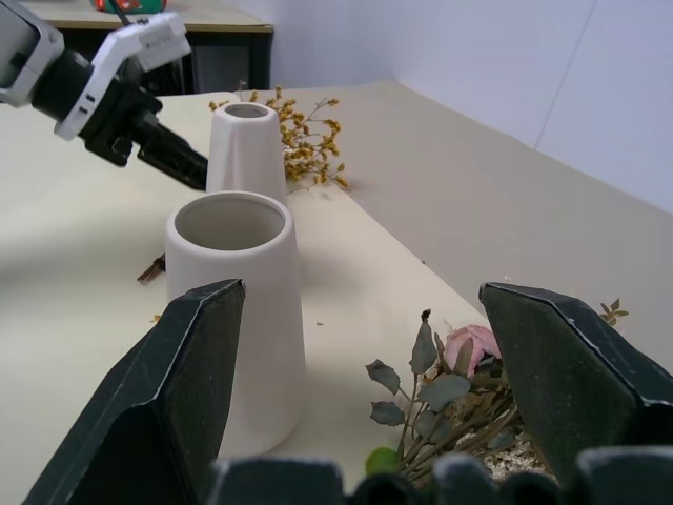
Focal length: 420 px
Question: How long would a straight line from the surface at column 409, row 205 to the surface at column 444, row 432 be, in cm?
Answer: 31.9 cm

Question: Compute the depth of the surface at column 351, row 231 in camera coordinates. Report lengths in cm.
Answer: 44.3 cm

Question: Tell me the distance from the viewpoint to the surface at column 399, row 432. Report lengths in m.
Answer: 0.258 m

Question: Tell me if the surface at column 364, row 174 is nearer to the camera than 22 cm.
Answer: nope

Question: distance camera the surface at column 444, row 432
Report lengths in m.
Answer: 0.228 m

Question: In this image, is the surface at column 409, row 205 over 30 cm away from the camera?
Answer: yep

